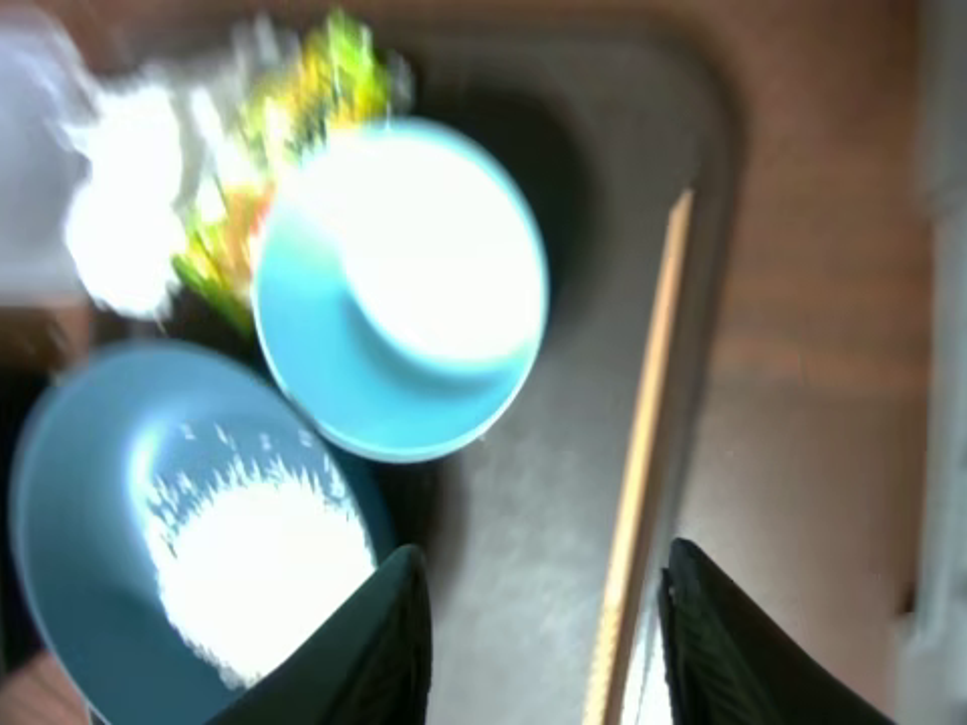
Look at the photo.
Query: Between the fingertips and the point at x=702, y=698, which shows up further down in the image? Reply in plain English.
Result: In the image, the point at x=702, y=698 appears further down.
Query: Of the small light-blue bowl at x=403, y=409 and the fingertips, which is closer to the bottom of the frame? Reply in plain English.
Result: The fingertips are closer to the bottom edge than the small light-blue bowl at x=403, y=409.
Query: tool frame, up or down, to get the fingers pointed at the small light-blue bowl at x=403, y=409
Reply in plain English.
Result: Shift down.
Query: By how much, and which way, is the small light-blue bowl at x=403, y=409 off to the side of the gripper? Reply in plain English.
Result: Looks like 2.2 inches left.
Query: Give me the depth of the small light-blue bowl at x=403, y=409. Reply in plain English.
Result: The depth is 10.9 inches.
